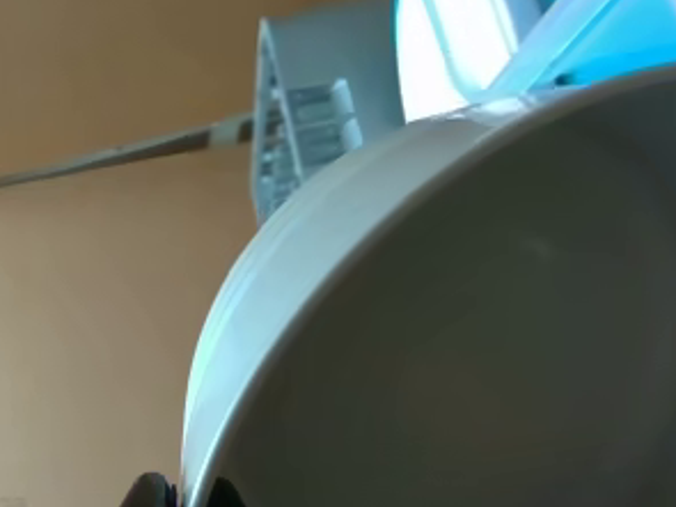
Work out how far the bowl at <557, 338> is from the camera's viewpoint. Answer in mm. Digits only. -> 133
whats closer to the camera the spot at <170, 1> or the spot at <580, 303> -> spot at <580, 303>
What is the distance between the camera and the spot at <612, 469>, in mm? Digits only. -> 142
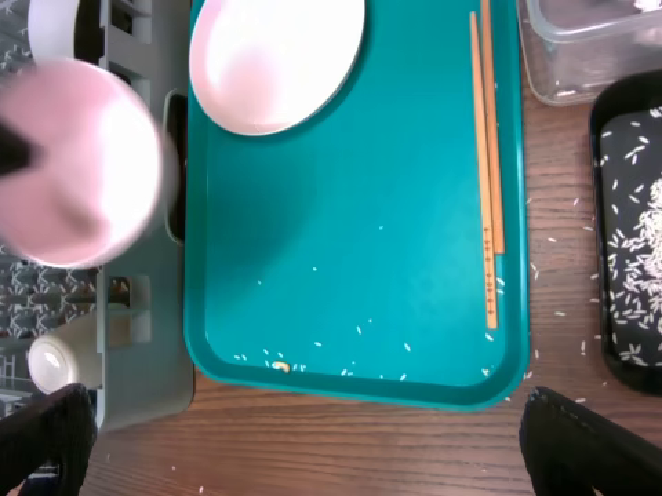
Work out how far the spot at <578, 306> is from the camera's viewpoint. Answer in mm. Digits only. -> 313
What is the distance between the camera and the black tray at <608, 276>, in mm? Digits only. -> 304
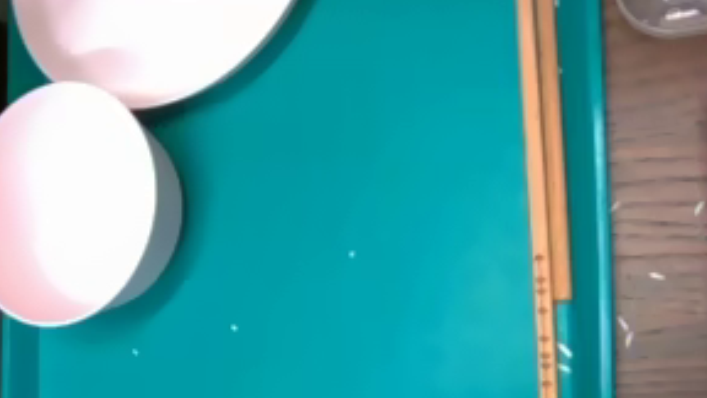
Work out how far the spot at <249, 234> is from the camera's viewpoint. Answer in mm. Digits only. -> 389
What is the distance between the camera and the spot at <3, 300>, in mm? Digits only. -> 372
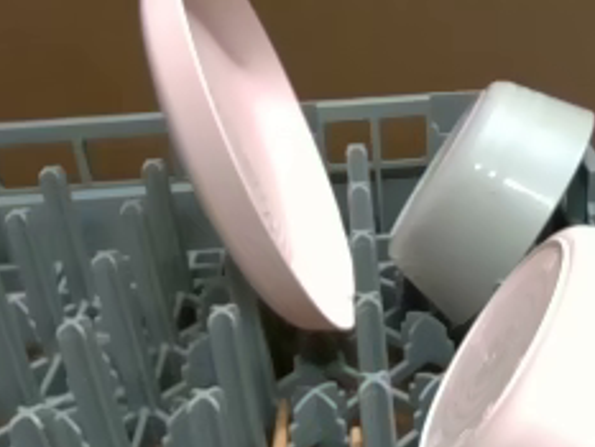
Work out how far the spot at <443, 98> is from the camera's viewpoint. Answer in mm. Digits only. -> 485
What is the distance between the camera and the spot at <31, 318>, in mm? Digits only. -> 451
